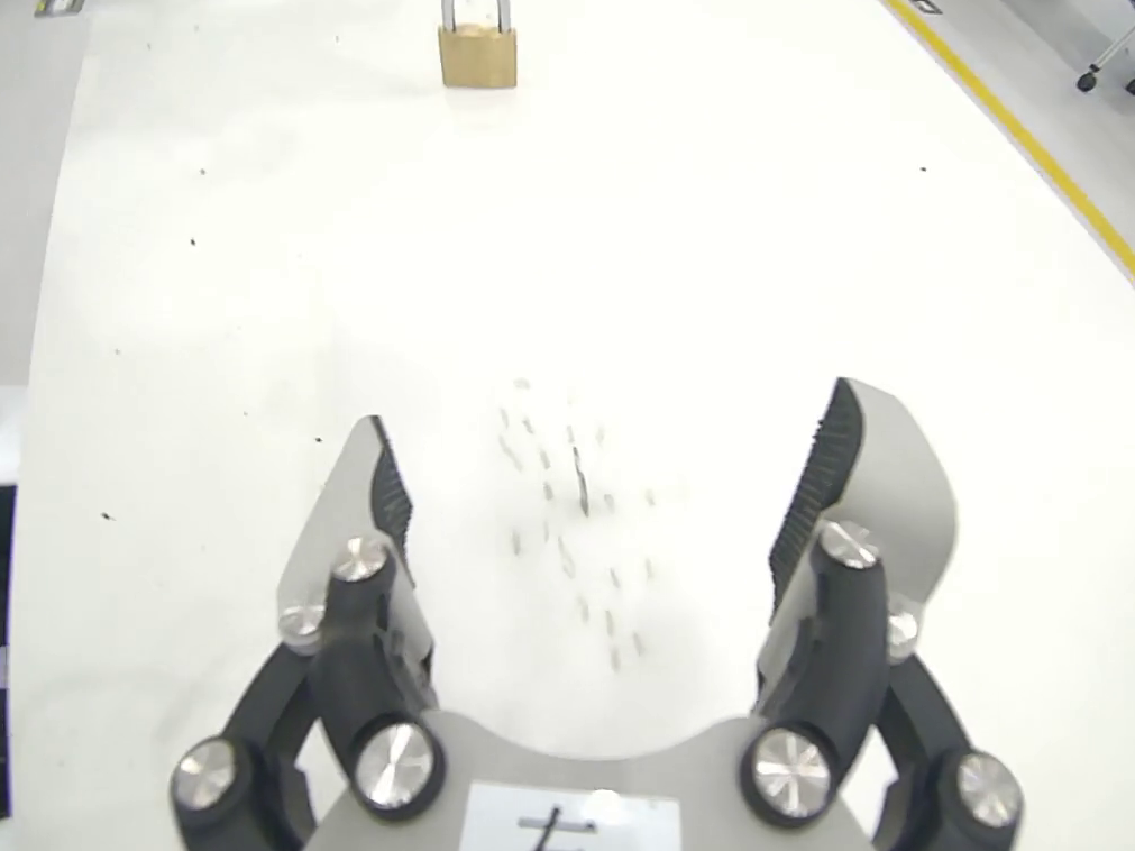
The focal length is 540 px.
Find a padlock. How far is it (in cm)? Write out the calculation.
Location: (475, 54)
Opposite edges: (438, 28), (514, 28)
Span in pixels = 514 - 438 = 76 px
True span: about 4.3 cm
Depth = focal length * true span / span in pixels = 540 * 4.3 / 76 = 30.6 cm
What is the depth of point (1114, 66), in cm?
211.9
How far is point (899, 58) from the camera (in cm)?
40.5
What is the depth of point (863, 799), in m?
0.172
